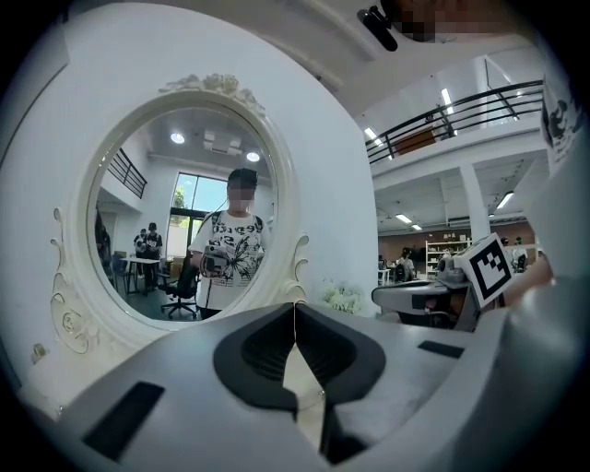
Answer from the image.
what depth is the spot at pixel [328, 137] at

21.8 inches

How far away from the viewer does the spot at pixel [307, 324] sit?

3.4 inches

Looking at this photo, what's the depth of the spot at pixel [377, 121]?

127.8 inches

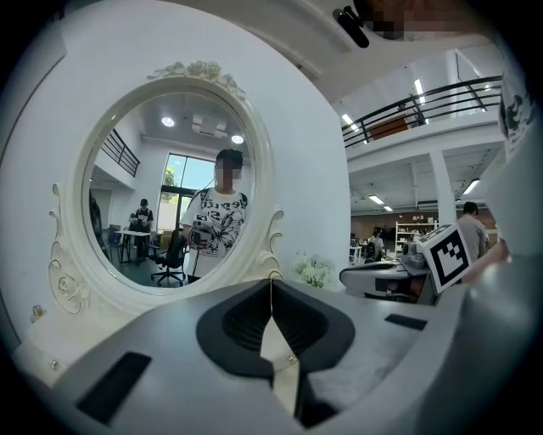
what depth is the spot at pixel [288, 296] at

3.3 inches

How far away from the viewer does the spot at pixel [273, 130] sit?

15.8 inches

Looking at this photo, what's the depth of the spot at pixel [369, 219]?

174.7 inches

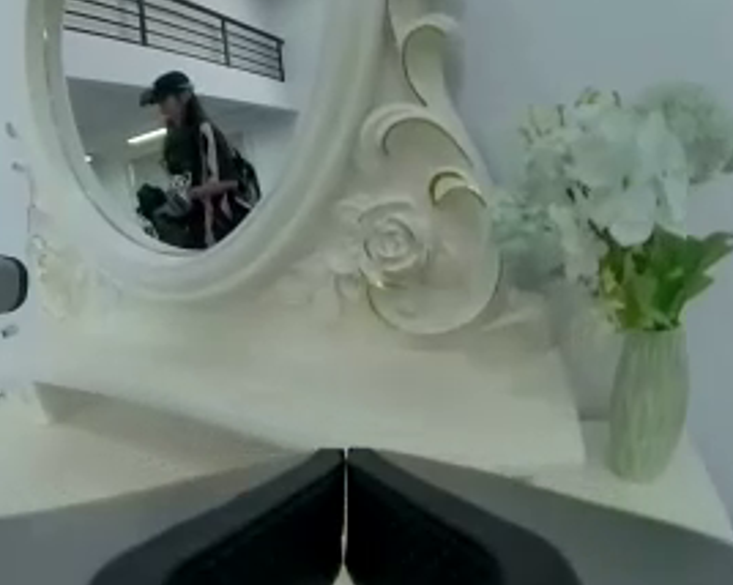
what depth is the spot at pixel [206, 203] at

16.7 inches

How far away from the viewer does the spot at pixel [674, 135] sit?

6.4 inches

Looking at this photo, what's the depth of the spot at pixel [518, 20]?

10.7 inches

